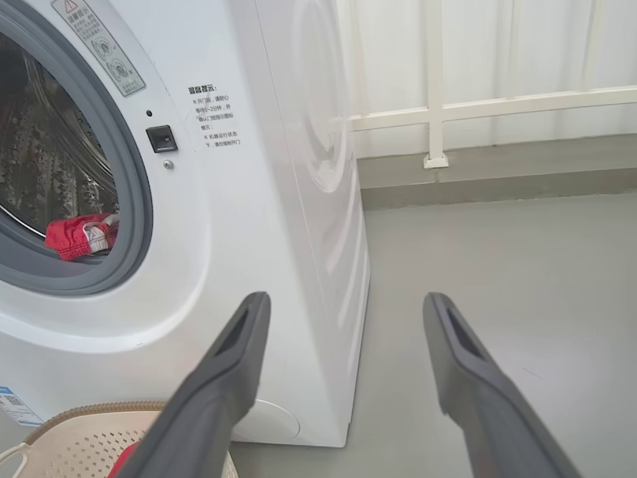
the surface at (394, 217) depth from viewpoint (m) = 1.21
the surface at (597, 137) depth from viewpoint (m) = 1.21
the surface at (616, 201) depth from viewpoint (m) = 1.01
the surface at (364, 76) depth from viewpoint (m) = 1.22
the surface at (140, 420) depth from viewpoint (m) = 0.53
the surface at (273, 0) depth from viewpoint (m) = 0.35
